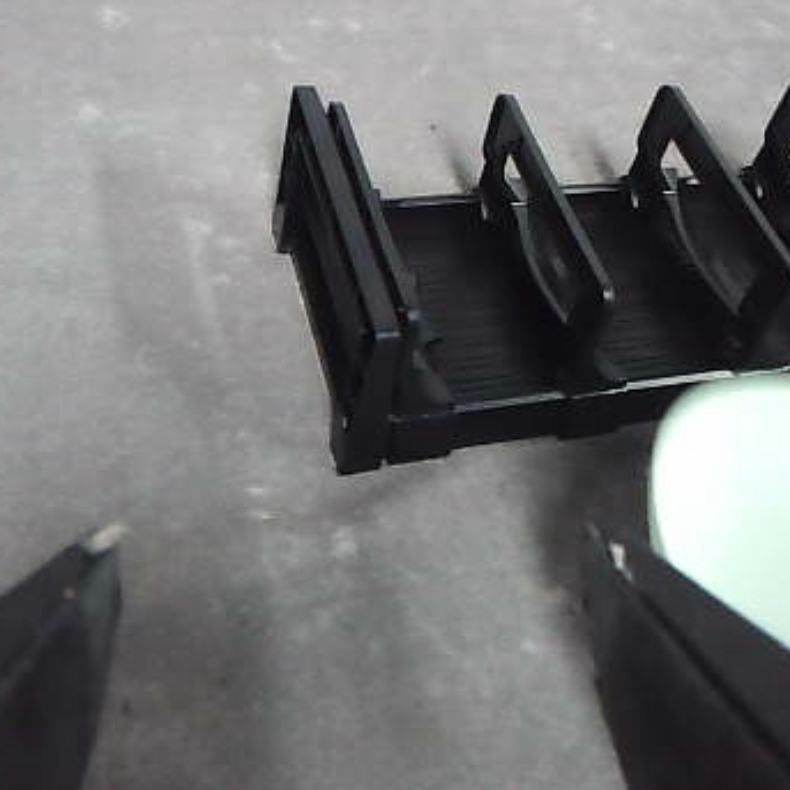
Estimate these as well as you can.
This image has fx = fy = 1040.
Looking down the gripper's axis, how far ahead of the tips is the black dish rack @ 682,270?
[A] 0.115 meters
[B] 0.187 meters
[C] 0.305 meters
[C]

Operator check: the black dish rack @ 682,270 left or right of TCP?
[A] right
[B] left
[A]

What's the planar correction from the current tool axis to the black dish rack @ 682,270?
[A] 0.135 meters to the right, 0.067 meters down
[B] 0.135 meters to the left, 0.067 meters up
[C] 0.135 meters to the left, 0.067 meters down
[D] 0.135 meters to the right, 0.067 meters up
[A]

